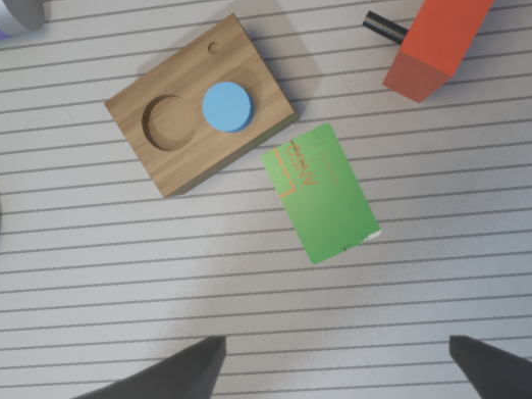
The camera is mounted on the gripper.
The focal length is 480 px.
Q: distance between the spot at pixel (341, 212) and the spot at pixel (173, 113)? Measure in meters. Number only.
0.13
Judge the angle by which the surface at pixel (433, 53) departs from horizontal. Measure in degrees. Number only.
0
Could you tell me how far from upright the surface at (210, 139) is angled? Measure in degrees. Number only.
90
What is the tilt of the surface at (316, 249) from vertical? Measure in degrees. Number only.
90
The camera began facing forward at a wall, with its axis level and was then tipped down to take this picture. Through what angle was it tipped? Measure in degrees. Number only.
80
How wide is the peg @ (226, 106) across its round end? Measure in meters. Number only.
0.03
